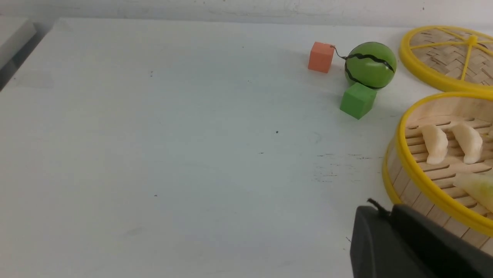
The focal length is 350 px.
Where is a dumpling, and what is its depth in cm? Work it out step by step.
Position in the image: (433, 134)
Edge pixels: (431, 124), (439, 163)
Size in pixels = √((439 − 431)² + (163 − 124)²) = 40 px
Real size ≈ 5.1 cm
Distance = focal length × real size ÷ size in pixels = 350 × 5.1 ÷ 40 = 44.6 cm
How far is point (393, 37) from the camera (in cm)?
69.1
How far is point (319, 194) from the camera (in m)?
0.414
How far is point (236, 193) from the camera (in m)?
0.412
